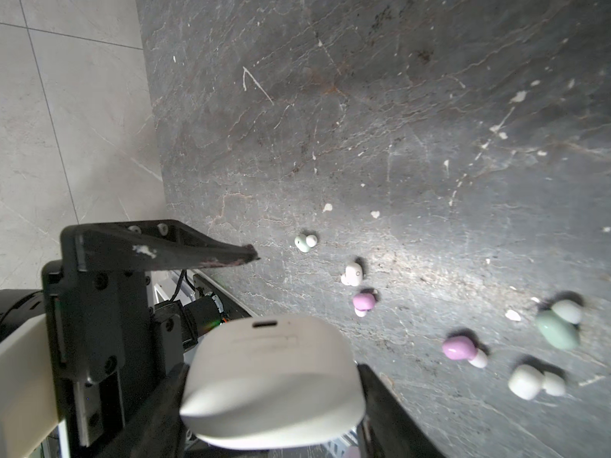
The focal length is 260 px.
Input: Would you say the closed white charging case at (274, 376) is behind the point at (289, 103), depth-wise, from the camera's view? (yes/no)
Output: no
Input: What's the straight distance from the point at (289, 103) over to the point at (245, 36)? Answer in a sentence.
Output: Going straight from the point at (289, 103) to the point at (245, 36) covers 10 cm.
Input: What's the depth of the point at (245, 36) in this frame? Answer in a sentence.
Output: The depth of the point at (245, 36) is 30 cm.
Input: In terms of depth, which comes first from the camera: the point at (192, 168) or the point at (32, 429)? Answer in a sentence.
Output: Comparing how far the point at (192, 168) and the point at (32, 429) are from the camera, the nearer is the point at (32, 429).
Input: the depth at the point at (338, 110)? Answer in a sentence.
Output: In this image, the depth of the point at (338, 110) is roughly 24 cm.
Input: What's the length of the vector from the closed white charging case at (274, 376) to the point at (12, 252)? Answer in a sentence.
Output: The direct distance between the closed white charging case at (274, 376) and the point at (12, 252) works out to 71 cm.
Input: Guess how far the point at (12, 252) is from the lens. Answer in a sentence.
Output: From the viewpoint of this photo, the point at (12, 252) is 45 cm away.
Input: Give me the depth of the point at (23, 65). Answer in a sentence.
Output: From where the picture was taken, the point at (23, 65) is about 42 cm away.
